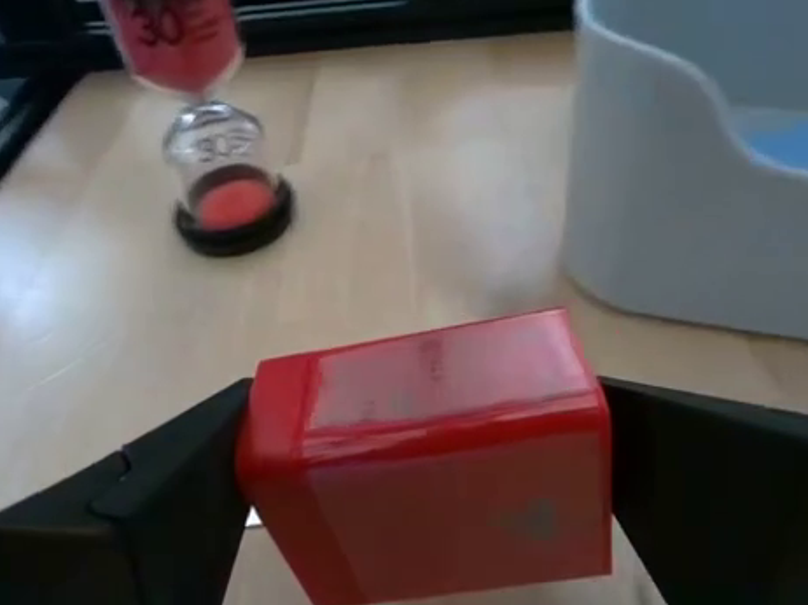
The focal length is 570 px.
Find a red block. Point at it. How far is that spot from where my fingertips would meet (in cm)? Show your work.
Where the fingertips would meet: at (426, 405), depth ≈ 10.9 cm
Red block: at (427, 439), depth ≈ 7.9 cm
Ahead = object depth - fingertip depth = 7.9 - 10.9 = -3.0 cm
Right of the fingertips ≈ -0.3 cm
Down from the fingertips ≈ 0.0 cm
Distance = sqrt(ahead^2 + right^2 + down^2) = sqrt((-3.0)^2 + (-0.3)^2 + 0.0^2) = 3.0 cm
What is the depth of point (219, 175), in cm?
20.5
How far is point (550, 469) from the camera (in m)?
0.081
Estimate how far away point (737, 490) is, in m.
0.066
